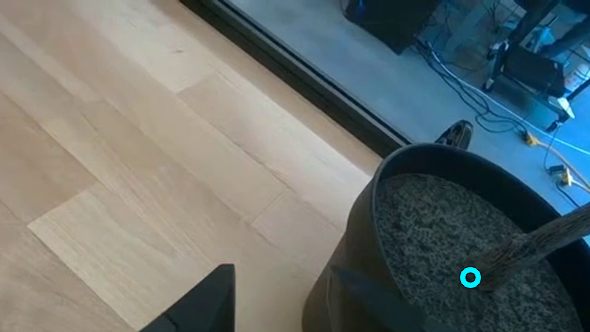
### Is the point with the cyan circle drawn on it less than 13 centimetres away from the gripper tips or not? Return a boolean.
true

